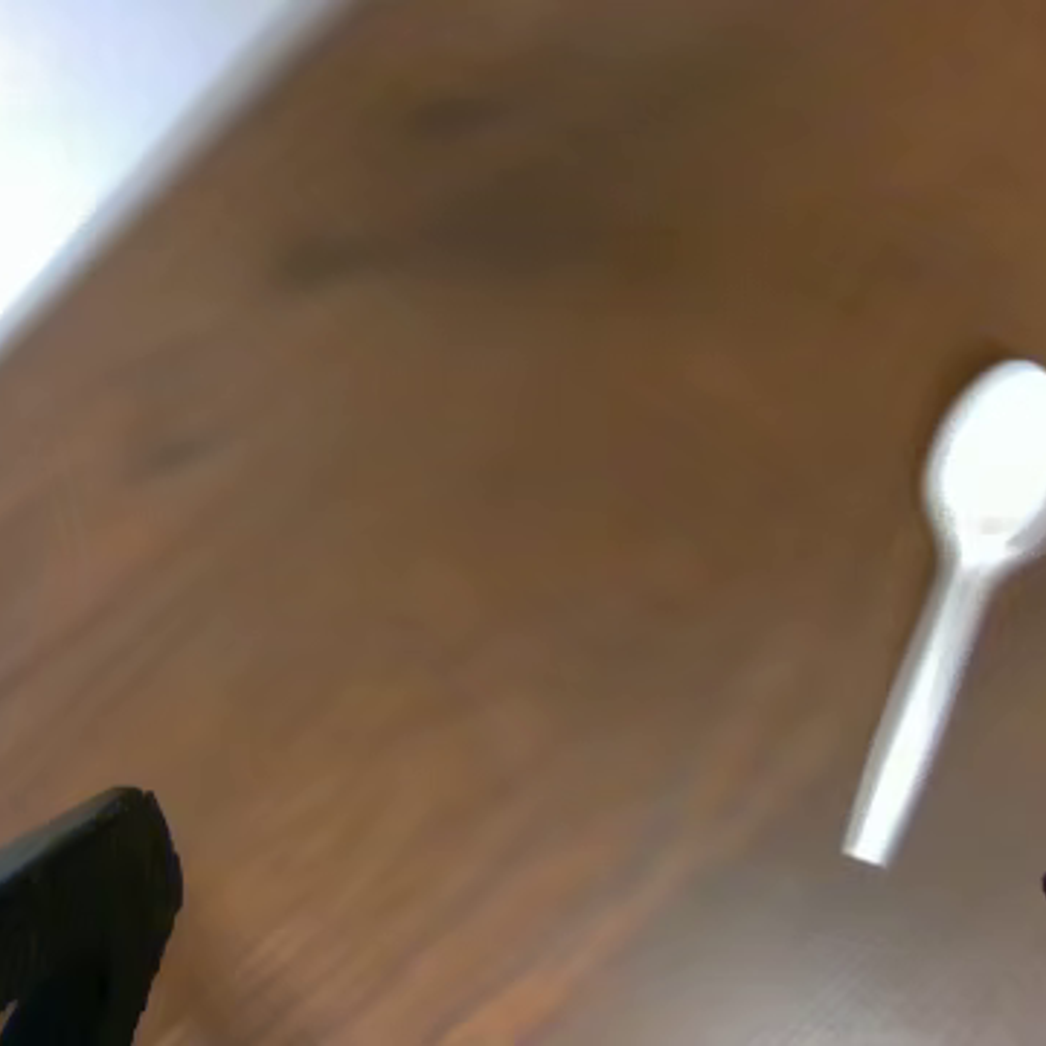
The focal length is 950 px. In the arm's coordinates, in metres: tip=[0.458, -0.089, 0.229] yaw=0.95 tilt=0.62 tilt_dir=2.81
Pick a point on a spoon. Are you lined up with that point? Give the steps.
Spoon: pixel (1003, 475)
Going straight down, the gripper lands at: (738, 731)
Gap right in the image ≈ 0.089 m
Gap up in the image ≈ 0.085 m
Image right, in the arm's axes = (cos(yaw), sin(yaw)) = (cos(0.95), sin(0.95)) = (0.582, 0.813)
Image up, in the arm's axes = (-sin(yaw), cos(yaw)) = (-0.813, 0.582)
Move = gap right * image right + gap up * image up = 0.089 * (0.582, 0.813) + 0.085 * (-0.813, 0.582) = (-0.017, 0.122) m
Goal = tip + move = (0.458, -0.089) + (-0.017, 0.122) = (0.441, 0.033) m
Distance to move = sqrt((-0.017)^2 + 0.122^2) = 0.123 m
Lined up (within 0.02 m)? 0.123 >= 0.02, so no
